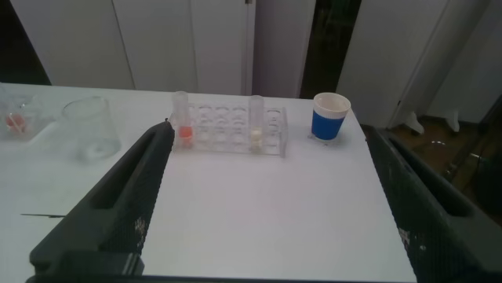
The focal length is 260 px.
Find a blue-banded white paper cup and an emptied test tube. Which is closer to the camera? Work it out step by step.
Blue-banded white paper cup: pixel (332, 104), depth ≈ 55.0 cm
Emptied test tube: pixel (256, 103), depth ≈ 48.3 cm
Depths: 48.3 < 55.0
Closer: emptied test tube
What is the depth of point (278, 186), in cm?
47.2
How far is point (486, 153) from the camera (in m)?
1.409
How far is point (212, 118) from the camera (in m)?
0.544
